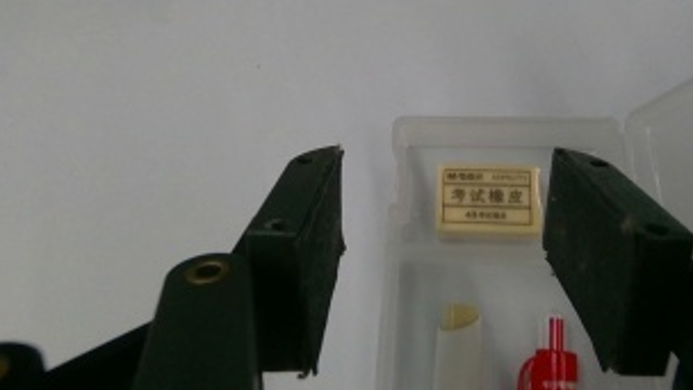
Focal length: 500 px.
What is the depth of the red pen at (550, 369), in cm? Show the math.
Actual size ≈ 1.5 cm
Edges: (520, 369), (577, 369)
Size in the image = 577 - 520 = 57 px
Depth = focal length × actual size / size in the image = 500 × 1.5 / 57 = 13.2 cm
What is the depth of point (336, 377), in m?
0.151
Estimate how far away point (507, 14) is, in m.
0.198
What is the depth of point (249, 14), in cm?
21.2
